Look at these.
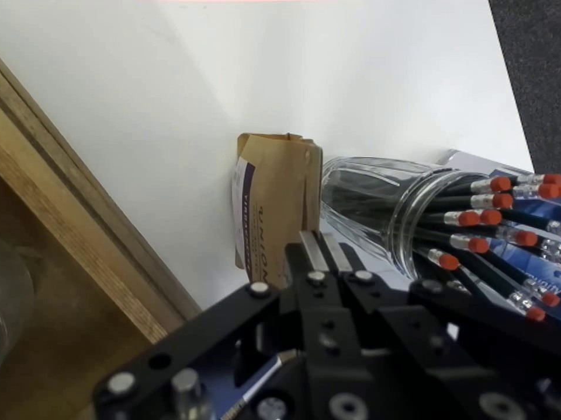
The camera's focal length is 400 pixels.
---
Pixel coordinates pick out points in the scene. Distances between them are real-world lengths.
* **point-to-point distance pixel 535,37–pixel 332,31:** 137 centimetres
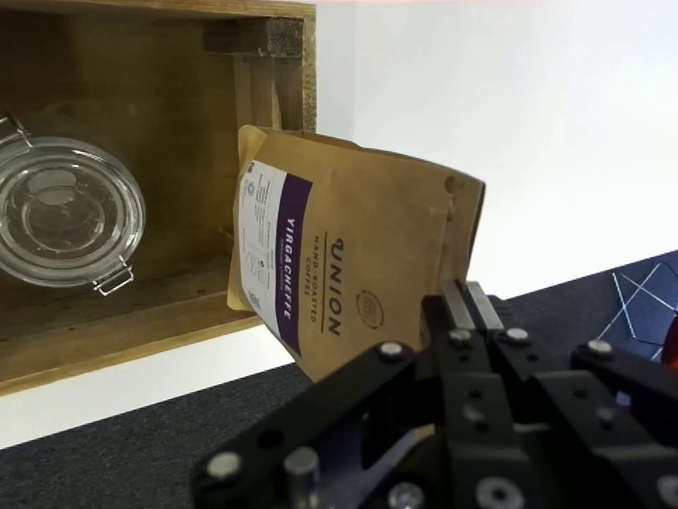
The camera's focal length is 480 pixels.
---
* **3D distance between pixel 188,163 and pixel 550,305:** 215 centimetres
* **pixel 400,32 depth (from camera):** 50 centimetres
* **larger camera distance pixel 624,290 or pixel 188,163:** pixel 624,290
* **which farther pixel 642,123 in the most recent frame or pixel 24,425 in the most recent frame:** pixel 642,123 in the most recent frame
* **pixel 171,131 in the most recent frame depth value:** 42 centimetres
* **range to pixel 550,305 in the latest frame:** 224 centimetres
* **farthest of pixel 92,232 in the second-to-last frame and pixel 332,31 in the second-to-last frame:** pixel 332,31 in the second-to-last frame
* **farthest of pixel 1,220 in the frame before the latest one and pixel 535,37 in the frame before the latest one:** pixel 535,37 in the frame before the latest one
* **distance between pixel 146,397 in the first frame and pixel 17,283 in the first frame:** 24 centimetres
